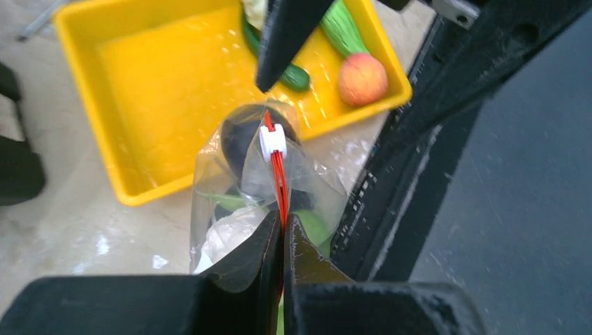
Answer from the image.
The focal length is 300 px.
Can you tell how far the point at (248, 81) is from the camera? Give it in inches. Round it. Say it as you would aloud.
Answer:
Seventeen inches
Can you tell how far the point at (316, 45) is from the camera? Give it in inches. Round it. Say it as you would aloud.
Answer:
Seventeen inches
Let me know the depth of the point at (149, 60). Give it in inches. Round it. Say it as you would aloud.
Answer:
Sixteen inches
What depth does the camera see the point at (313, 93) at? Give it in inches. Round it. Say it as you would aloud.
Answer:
Seventeen inches
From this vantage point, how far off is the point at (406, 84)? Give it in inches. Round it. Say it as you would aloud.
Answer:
Fifteen inches
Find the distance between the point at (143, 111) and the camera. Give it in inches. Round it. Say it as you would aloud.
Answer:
Sixteen inches
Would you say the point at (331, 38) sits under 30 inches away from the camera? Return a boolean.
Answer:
True
